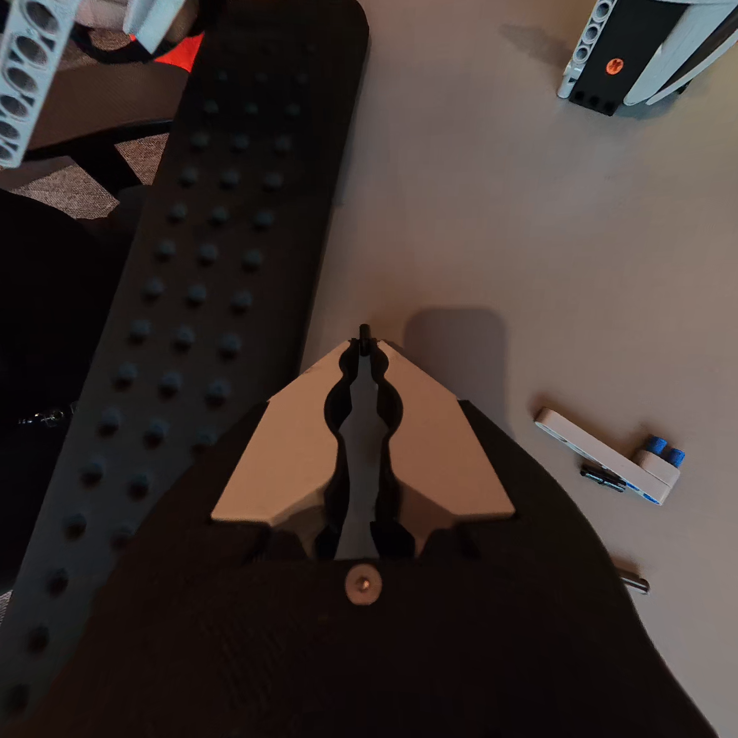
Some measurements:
closer one? the surface at [374, 338] / the surface at [211, 506]
(A) the surface at [374, 338]
(B) the surface at [211, 506]
Answer: B
Which of the surface at [423, 509] and the surface at [729, 672] is at the greater distance from the camera?
(A) the surface at [729, 672]
(B) the surface at [423, 509]
Answer: A
Judging by depth only, is the surface at [342, 35] nearer to the viewer than the surface at [369, 522]?
(A) No
(B) Yes
Answer: A
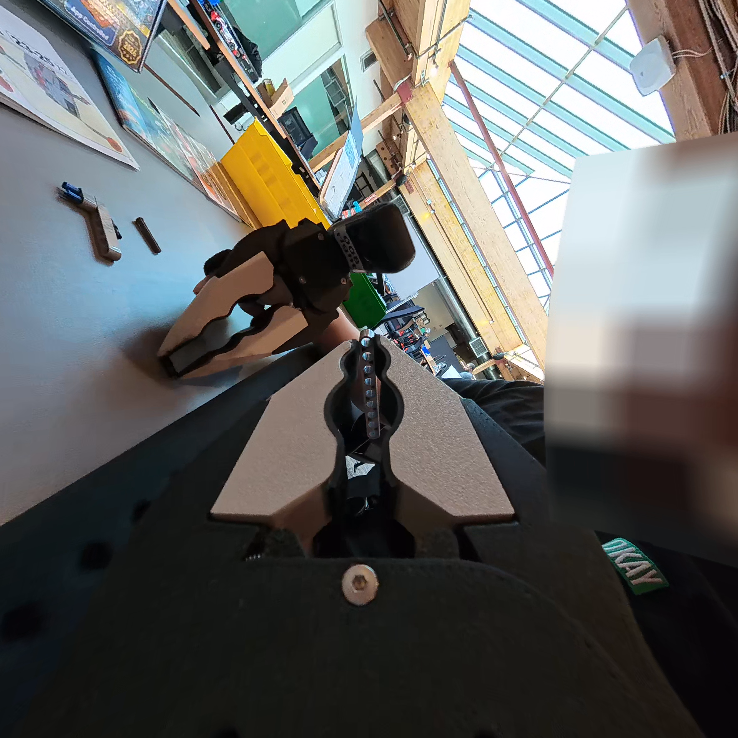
closer one? the surface at [180, 263] / the surface at [195, 142]
(A) the surface at [195, 142]
(B) the surface at [180, 263]
Answer: B
Which of the surface at [55, 369] and the surface at [205, 291] is at the greater distance from the camera?
(A) the surface at [205, 291]
(B) the surface at [55, 369]
Answer: A
Judging by depth only, is the surface at [619, 26] nearer to the viewer than the surface at [123, 226]?
(A) Yes
(B) No
Answer: B
